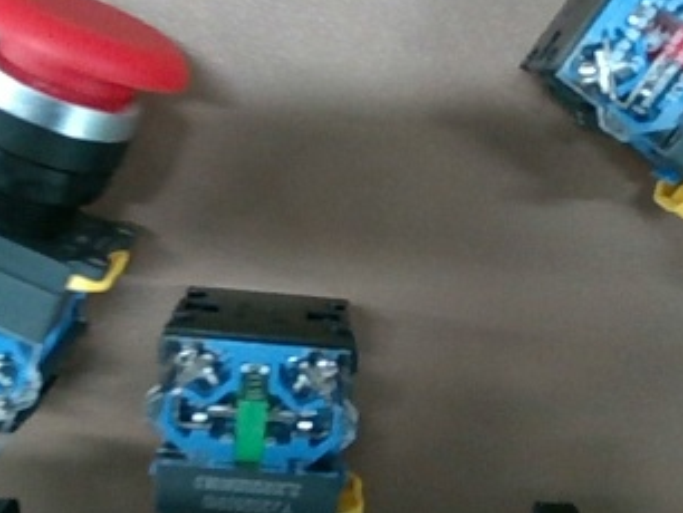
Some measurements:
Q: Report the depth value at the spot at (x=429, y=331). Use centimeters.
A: About 18.1 cm
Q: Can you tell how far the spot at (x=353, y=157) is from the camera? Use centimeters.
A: About 17.1 cm
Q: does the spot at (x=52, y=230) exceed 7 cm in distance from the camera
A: Yes
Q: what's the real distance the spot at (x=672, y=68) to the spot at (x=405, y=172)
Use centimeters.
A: About 5.4 cm
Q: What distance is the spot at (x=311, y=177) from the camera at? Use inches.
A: About 6.7 in
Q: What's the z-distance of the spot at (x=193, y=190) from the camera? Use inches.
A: About 6.7 in
